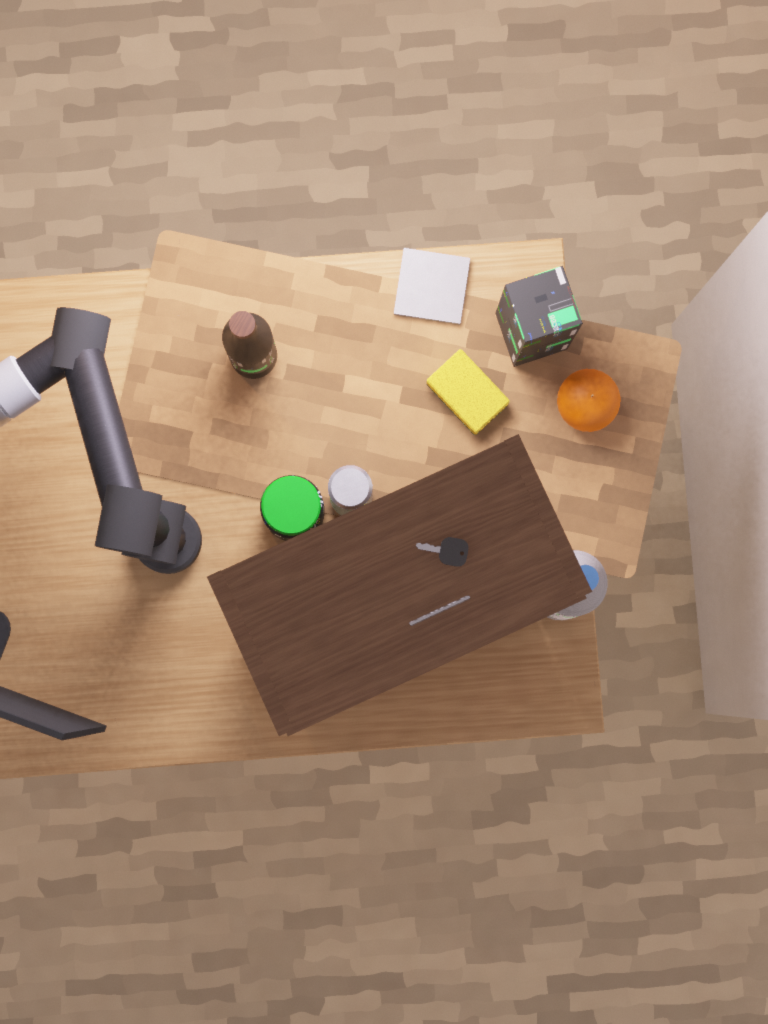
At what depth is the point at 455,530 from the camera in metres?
1.904

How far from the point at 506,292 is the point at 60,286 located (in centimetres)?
58.3

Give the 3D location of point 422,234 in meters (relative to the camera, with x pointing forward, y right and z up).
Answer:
(3.414, 0.064, 0.464)

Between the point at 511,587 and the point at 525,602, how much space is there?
0.062ft

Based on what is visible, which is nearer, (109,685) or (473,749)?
(109,685)

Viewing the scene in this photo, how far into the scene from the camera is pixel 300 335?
2578 mm

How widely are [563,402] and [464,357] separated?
0.137 metres

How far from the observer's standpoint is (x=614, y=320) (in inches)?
134.01

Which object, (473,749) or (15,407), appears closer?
(15,407)

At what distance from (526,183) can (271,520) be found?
1171 mm

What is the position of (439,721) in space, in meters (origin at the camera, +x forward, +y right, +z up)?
(2.543, 0.069, -0.261)

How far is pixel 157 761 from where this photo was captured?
253.6cm

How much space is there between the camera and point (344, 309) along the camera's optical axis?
258.1 cm

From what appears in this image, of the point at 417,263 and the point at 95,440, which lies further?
the point at 417,263

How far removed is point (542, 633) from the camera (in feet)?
8.374

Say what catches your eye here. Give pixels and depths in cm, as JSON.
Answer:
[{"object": "bottle", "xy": [249, 345], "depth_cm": 240.0}, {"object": "jar", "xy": [291, 506], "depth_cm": 246.6}]

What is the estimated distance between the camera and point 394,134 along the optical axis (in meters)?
3.427

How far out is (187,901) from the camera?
3.322 m
